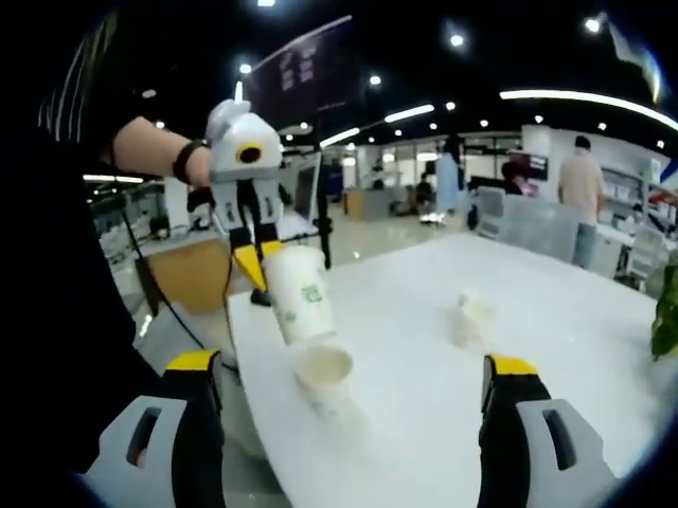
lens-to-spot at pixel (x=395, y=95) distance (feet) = 11.7
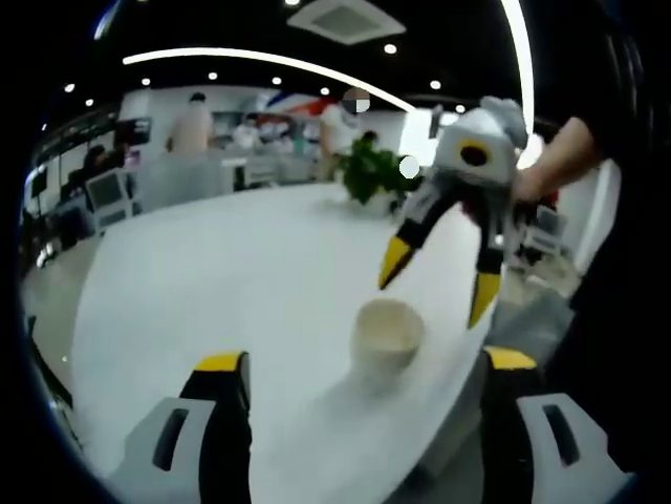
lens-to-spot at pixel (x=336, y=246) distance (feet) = 2.0
